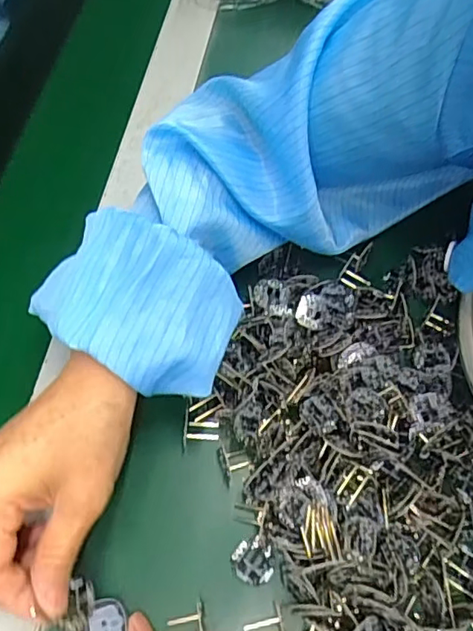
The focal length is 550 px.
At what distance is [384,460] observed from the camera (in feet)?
1.056

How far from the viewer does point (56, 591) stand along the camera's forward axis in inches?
10.57

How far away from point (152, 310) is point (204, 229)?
7.2 centimetres

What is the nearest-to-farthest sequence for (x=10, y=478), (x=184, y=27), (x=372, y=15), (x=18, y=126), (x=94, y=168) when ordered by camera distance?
(x=10, y=478)
(x=372, y=15)
(x=184, y=27)
(x=18, y=126)
(x=94, y=168)

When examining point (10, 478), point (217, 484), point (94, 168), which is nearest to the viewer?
point (10, 478)

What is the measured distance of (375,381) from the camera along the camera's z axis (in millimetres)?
328

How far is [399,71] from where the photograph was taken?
0.271 metres

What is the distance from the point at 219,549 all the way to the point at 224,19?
0.472m

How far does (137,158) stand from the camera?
1.496 ft

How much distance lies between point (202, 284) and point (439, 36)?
0.162m

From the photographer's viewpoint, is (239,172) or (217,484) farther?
(217,484)

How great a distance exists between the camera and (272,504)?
309 mm

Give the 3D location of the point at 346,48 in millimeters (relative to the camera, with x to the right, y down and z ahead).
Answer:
(59, -143, 297)

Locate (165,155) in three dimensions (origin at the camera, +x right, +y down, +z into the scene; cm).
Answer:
(-4.5, -10.1, 34.8)

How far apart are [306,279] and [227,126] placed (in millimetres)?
115

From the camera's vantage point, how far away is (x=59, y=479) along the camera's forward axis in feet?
0.858

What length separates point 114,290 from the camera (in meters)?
0.289

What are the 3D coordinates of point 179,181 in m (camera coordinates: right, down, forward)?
(-0.035, -0.082, 0.338)

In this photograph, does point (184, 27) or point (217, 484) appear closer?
point (217, 484)

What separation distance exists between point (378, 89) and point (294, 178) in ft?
0.232

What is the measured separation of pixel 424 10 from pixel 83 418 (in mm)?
249

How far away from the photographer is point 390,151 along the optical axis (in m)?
0.313

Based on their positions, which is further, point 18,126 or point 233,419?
point 18,126
